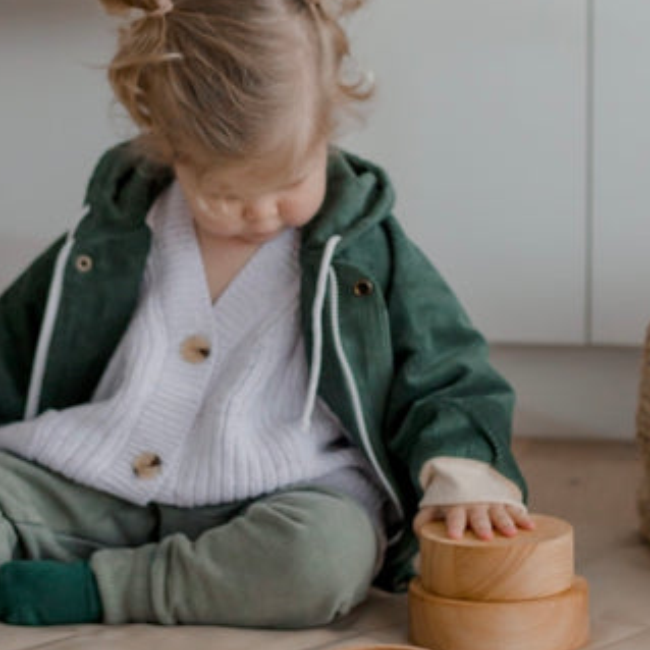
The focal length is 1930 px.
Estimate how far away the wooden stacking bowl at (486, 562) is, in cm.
132.4
